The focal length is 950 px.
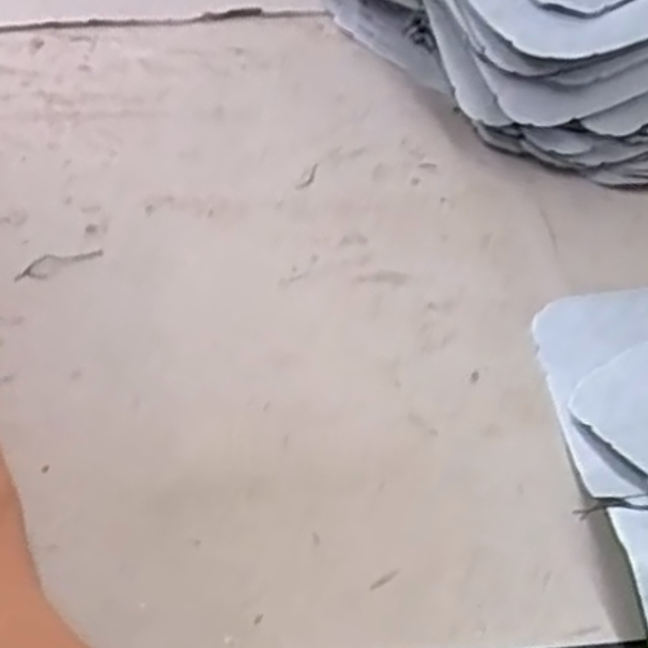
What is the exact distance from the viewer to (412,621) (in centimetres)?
26.3

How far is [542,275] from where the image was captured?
36.1cm

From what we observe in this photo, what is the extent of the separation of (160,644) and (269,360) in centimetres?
10.4

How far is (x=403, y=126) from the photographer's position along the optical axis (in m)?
0.42

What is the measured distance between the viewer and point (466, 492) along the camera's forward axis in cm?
29.4

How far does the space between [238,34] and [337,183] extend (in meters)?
0.12

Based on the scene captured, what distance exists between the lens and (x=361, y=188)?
1.292 feet

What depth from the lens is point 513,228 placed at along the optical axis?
381 millimetres

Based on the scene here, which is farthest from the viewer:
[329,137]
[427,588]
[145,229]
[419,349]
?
[329,137]

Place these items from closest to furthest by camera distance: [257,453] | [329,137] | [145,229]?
[257,453] < [145,229] < [329,137]

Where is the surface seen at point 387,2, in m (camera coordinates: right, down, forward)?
(0.031, -0.159, 0.465)

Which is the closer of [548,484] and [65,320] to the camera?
[548,484]

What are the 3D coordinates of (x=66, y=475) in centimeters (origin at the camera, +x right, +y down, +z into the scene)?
(-7.6, 4.5, 29.0)

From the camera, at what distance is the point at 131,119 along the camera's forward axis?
427 millimetres

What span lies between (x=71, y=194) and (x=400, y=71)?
0.571 feet

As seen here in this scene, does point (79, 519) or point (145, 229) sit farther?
point (145, 229)

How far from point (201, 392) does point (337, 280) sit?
7.1 cm

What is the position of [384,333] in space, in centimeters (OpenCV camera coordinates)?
(2.2, 0.4, 33.9)

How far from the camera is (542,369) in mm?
329

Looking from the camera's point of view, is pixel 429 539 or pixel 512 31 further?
pixel 512 31

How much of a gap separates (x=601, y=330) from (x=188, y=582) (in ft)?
0.55

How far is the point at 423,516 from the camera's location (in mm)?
287
